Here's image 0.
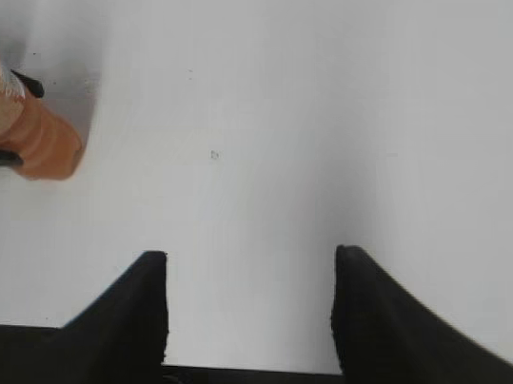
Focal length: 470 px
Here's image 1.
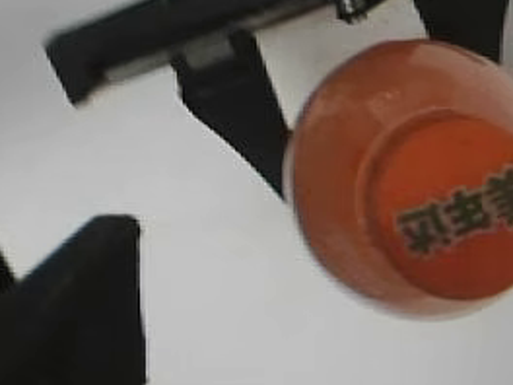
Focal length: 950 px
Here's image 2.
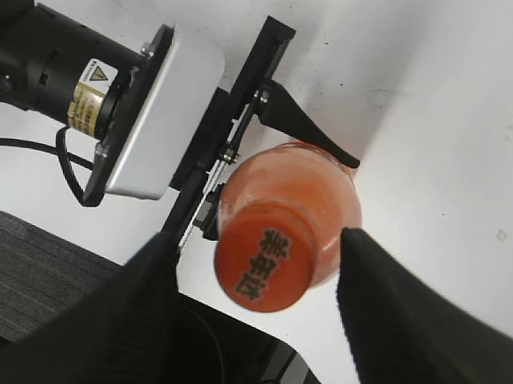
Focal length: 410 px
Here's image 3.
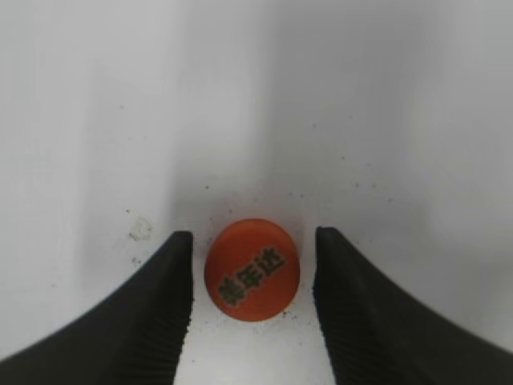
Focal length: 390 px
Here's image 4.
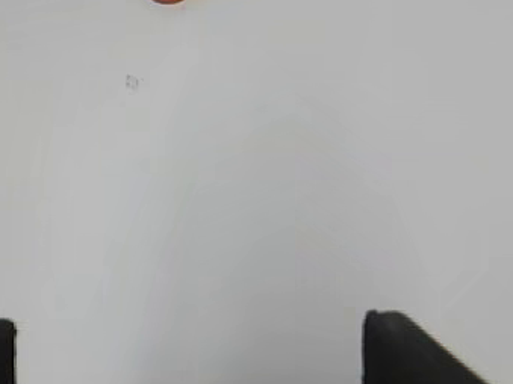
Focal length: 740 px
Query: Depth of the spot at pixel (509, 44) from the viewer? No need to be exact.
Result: 47 cm
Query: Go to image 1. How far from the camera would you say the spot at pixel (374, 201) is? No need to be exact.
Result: 15 cm
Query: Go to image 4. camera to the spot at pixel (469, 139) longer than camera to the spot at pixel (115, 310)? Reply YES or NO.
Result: YES
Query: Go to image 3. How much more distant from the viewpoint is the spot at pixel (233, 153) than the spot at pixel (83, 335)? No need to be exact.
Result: 6 cm
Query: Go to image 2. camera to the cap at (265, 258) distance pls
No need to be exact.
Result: 11 cm
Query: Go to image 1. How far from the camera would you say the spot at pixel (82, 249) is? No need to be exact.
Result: 11 cm
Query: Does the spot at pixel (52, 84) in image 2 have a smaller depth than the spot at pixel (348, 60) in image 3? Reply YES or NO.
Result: NO
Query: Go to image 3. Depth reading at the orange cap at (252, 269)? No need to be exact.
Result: 11 cm
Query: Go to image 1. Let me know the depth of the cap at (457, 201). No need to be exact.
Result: 14 cm
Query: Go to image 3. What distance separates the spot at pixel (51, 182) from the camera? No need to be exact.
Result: 13 cm
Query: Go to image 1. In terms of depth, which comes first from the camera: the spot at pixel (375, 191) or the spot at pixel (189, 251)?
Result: the spot at pixel (375, 191)
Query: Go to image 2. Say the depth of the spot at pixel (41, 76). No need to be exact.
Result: 21 cm
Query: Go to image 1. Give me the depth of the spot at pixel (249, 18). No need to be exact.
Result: 26 cm
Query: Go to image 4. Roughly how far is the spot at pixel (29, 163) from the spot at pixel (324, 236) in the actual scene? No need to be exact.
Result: 16 cm
